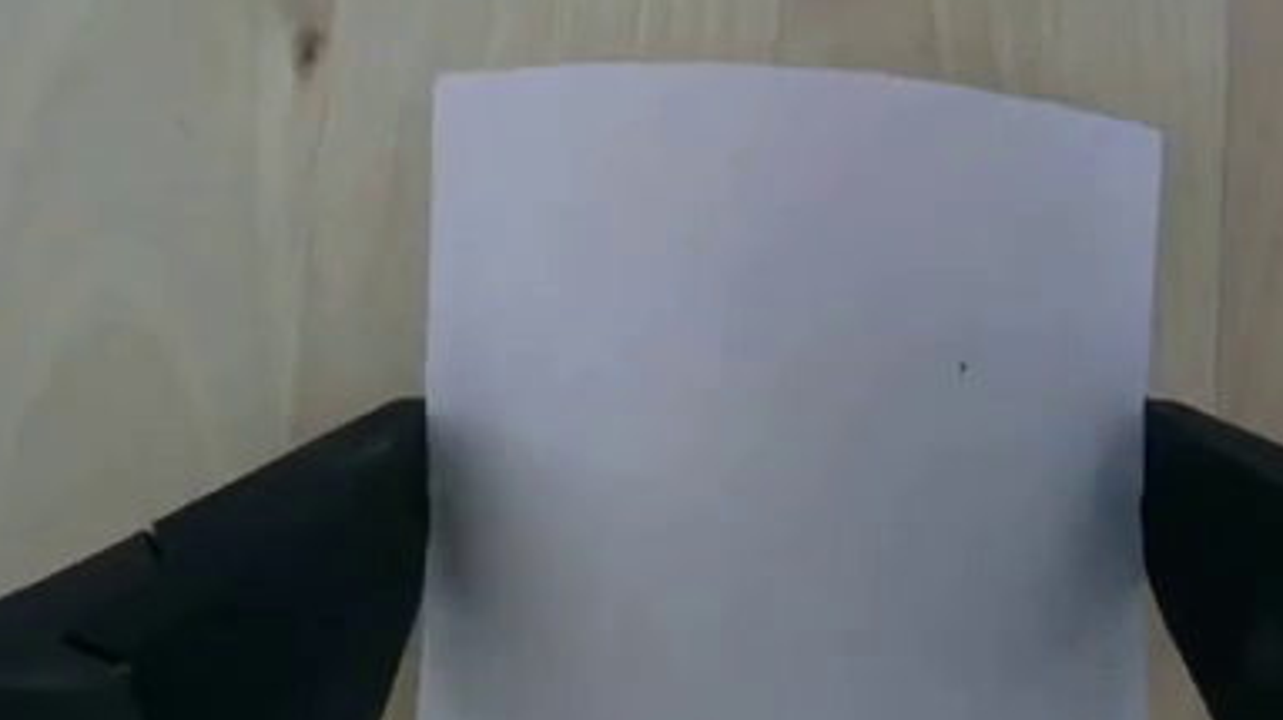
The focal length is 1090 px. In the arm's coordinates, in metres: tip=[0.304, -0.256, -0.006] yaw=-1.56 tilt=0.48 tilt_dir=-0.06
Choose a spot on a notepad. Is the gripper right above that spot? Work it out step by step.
Notepad: at (792, 303)
Where the gripper would land: (776, 468)
Offset right in the image ~ -0.001 m
Offset up in the image ~ 0.015 m
Image right, in the arm's axes = (cos(yaw), sin(yaw)) = (cos(-1.56), sin(-1.56)) = (0.011, -1.000)
Image up, in the arm's axes = (-sin(yaw), cos(yaw)) = (1.000, 0.011)
Move = offset right * image right + offset up * image up = -0.001 * (0.011, -1.000) + 0.015 * (1.000, 0.011) = (0.015, 0.001) m
Target = tip + move = (0.304, -0.256) + (0.015, 0.001) = (0.319, -0.255) m
Length of the move = sqrt(0.015**2 + 0.001**2) = 0.015 m
Lined up (within 0.02 m)? 0.015 < 0.02, so yes
